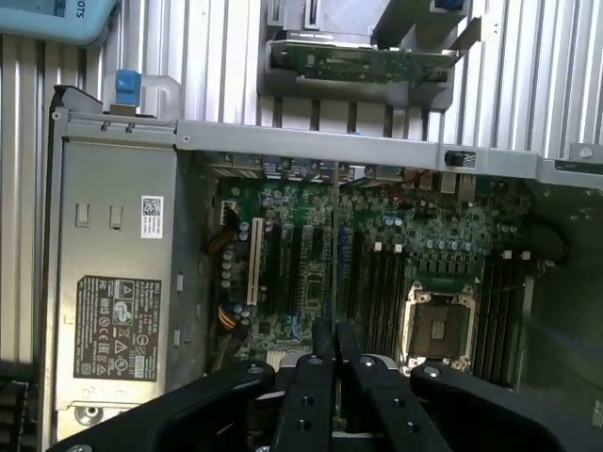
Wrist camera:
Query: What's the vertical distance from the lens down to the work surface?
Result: 15.5 inches
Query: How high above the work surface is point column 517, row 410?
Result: 12.4 inches
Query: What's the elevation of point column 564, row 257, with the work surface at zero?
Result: 2.6 inches
